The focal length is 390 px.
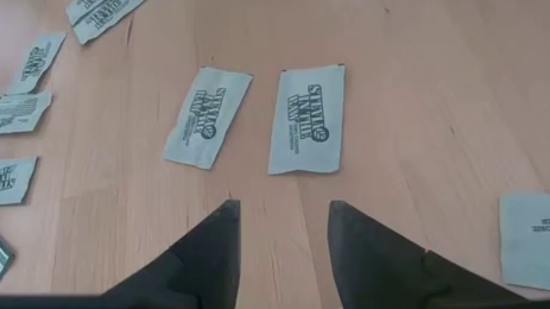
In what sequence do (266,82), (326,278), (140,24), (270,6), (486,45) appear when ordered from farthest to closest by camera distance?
(140,24)
(270,6)
(266,82)
(486,45)
(326,278)

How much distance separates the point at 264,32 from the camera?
0.772 feet

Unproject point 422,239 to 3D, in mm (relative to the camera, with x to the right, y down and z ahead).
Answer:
(59, 34, 158)

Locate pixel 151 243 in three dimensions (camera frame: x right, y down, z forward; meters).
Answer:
(-0.063, 0.045, 0.191)

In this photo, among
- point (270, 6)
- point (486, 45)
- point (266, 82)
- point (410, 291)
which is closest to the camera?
point (410, 291)

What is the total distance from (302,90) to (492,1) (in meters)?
0.10

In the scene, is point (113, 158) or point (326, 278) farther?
point (113, 158)

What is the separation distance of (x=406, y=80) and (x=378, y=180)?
5.4cm

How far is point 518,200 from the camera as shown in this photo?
0.507 feet

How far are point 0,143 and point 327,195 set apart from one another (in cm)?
23.8

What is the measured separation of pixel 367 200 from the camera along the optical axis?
0.17 m

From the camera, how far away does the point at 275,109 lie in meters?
0.21

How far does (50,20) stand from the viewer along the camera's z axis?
0.32 meters

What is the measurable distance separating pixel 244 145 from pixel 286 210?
0.144ft

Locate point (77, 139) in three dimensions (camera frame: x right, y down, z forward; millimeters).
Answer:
(-128, -10, 241)

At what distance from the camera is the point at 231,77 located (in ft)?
0.74

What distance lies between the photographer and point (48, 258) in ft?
0.67

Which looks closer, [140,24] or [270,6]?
[270,6]

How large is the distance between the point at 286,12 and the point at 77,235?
17.9 cm

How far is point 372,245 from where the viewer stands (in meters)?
0.08

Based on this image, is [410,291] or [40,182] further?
[40,182]

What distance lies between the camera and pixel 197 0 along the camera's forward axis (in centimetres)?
26.8

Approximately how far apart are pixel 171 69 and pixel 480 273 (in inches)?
7.83
